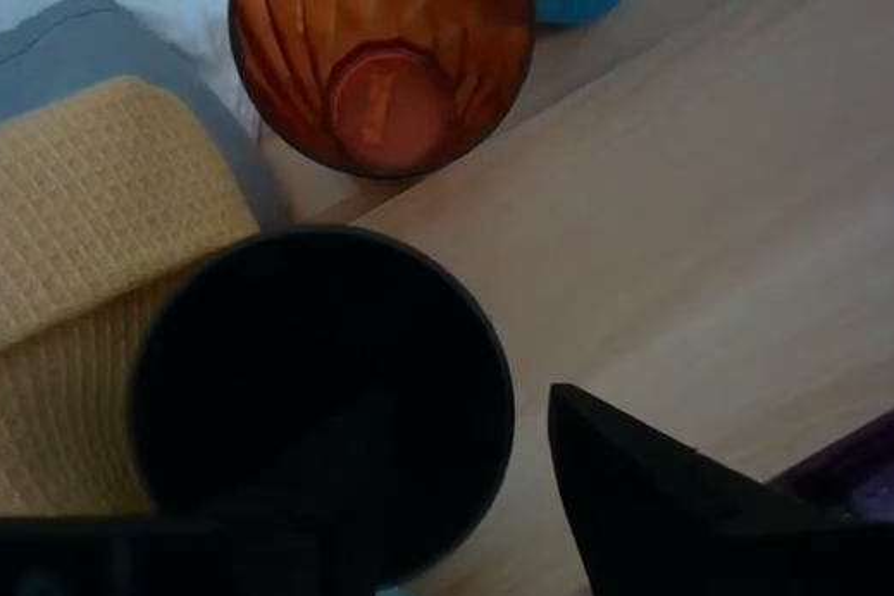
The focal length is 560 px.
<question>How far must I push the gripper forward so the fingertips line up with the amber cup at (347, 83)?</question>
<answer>7.6cm</answer>
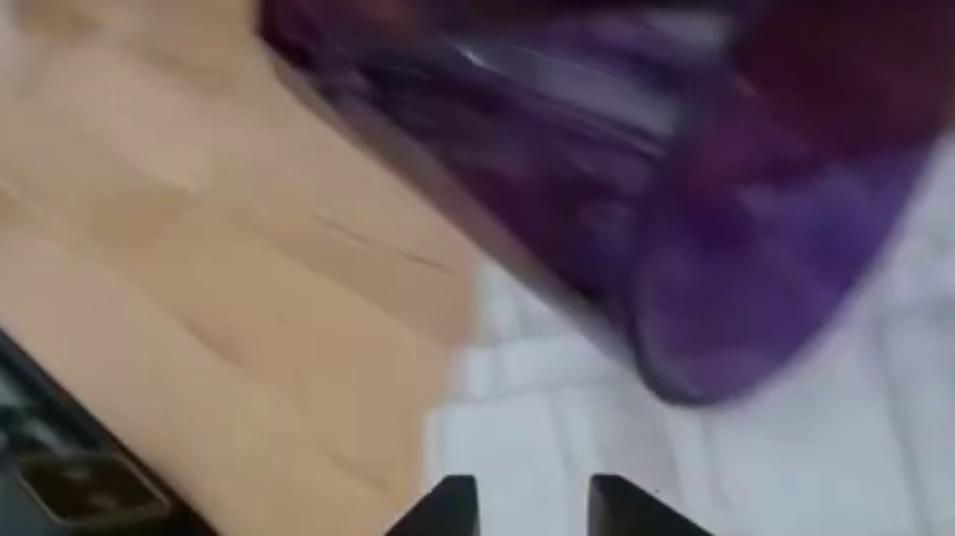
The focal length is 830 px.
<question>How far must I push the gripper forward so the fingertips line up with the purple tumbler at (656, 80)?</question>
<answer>3.6cm</answer>
